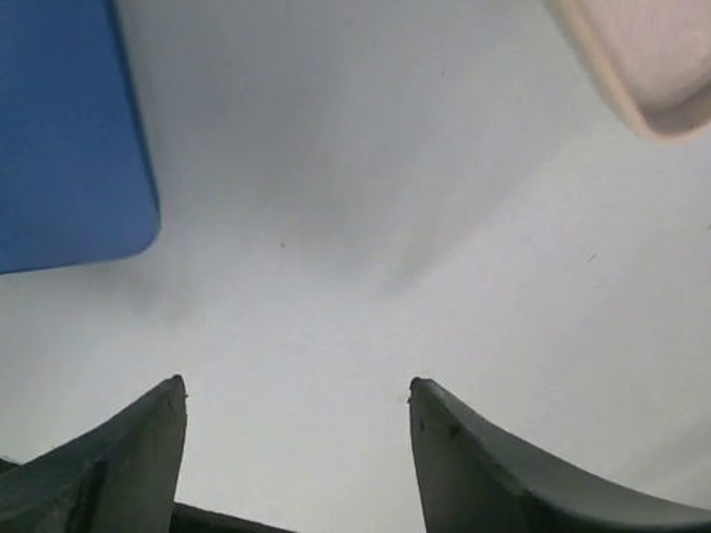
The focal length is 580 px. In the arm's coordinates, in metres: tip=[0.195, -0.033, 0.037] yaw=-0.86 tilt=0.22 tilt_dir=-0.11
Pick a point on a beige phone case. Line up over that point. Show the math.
Beige phone case: pixel (671, 36)
Going straight down, the gripper lands at: (279, 316)
Gap right in the picture: about 0.090 m
Gap up in the picture: about 0.074 m
Picture right, in the arm's axes = (cos(yaw), sin(yaw)) = (cos(-0.86), sin(-0.86)) = (0.652, -0.758)
Picture up, in the arm's axes = (-sin(yaw), cos(yaw)) = (0.758, 0.652)
Move = gap right * picture right + gap up * picture up = 0.090 * (0.652, -0.758) + 0.074 * (0.758, 0.652) = (0.115, -0.020) m
Target = tip + move = (0.195, -0.033) + (0.115, -0.020) = (0.310, -0.053) m
Distance to move = sqrt(0.115^2 + (-0.020)^2) = 0.117 m
Already lined up (within 0.02 m)? 0.117 >= 0.02, so no
